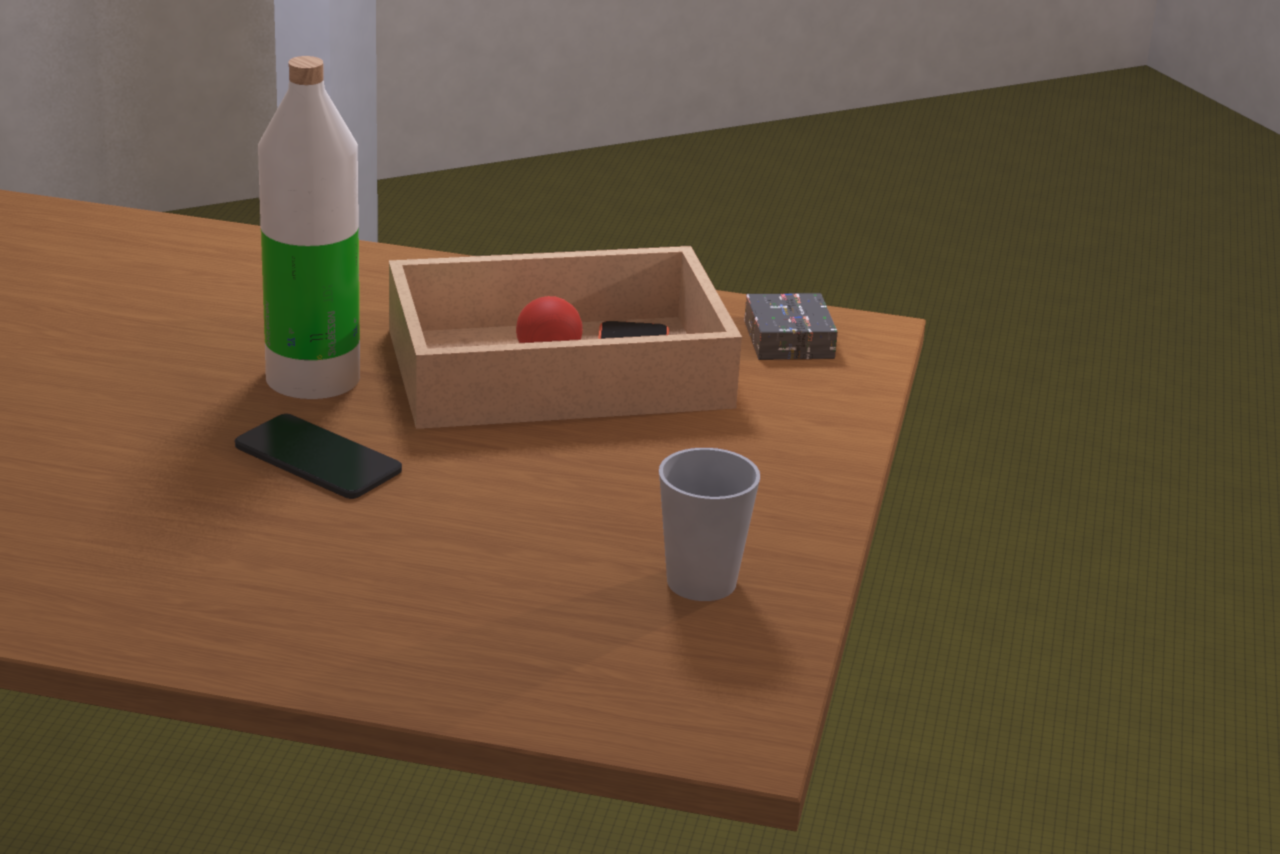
closer one (the box seen at column 790, row 326, the cup seen at column 706, row 519) ... cup
the bottle seen at column 309, row 241 distance to camera (feet) ... 6.7
the phone seen at column 318, row 455 distance from lens (feet) ... 6.6
the spot at pixel column 634, row 305 depth from viewpoint (feet) ... 7.4
